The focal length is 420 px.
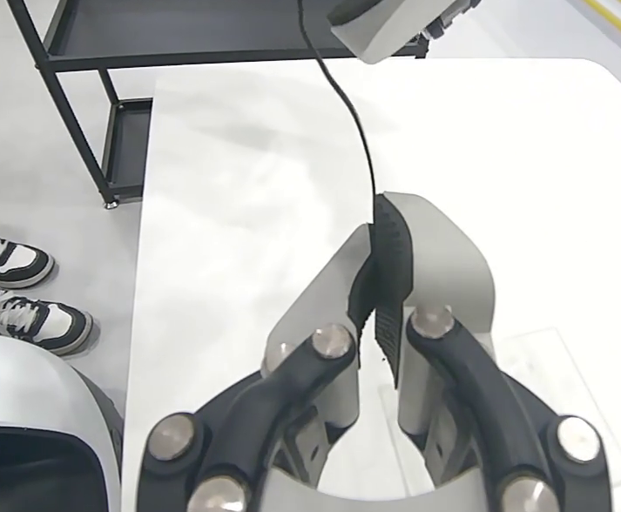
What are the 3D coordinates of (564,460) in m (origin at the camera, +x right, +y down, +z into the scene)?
(0.039, 0.032, 0.063)

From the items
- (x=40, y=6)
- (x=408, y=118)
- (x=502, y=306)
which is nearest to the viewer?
(x=502, y=306)

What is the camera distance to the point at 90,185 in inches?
38.62

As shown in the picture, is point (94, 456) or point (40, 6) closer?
point (94, 456)

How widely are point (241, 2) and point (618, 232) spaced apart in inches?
35.96

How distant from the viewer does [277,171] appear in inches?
14.81

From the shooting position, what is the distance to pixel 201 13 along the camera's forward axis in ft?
2.872

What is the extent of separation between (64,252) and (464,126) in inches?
30.98

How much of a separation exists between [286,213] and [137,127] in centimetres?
80.7

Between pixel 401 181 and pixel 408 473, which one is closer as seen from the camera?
pixel 408 473

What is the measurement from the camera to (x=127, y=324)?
821 mm

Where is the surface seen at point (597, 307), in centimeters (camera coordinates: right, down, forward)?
(22.5, 4.5, 30.7)

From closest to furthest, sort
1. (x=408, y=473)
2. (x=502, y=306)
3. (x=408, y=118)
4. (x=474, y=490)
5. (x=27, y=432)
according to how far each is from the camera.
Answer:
(x=474, y=490) < (x=408, y=473) < (x=502, y=306) < (x=408, y=118) < (x=27, y=432)

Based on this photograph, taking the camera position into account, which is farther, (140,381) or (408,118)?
(408,118)

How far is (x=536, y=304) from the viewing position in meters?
0.311

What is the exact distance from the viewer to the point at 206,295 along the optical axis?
1.030ft

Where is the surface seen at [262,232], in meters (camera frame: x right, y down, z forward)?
(-0.037, -0.019, 0.342)

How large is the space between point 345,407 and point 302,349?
15mm

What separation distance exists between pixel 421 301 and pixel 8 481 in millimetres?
651

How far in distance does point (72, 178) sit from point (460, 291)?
3.488 ft

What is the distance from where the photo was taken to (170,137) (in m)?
0.394

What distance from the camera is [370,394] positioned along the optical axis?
28.0 cm

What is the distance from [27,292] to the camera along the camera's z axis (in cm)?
84.5
